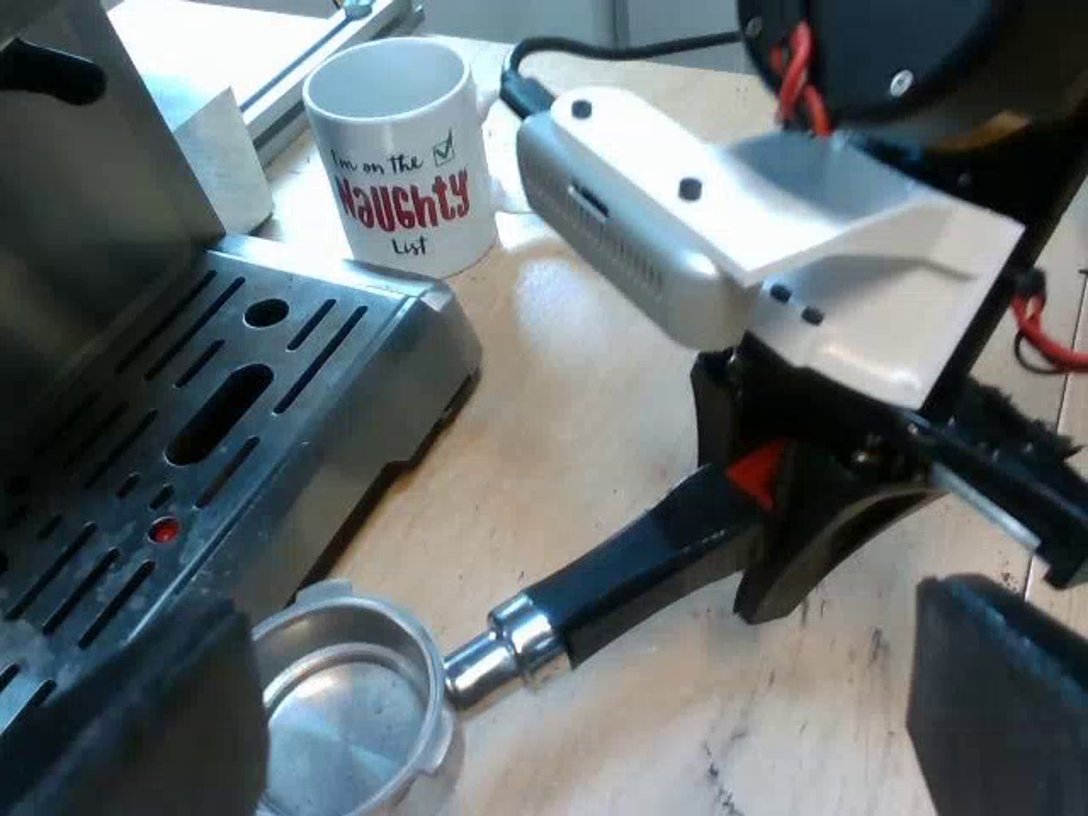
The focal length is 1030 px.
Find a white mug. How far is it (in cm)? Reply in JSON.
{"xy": [410, 153], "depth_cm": 48.3}
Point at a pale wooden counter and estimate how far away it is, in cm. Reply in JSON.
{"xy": [612, 425], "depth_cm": 45.6}
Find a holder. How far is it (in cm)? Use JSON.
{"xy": [349, 706], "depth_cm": 27.3}
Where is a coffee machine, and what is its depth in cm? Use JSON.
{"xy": [102, 204], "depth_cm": 42.6}
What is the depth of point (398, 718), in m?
0.268
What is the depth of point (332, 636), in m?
0.281
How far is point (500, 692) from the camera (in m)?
0.273
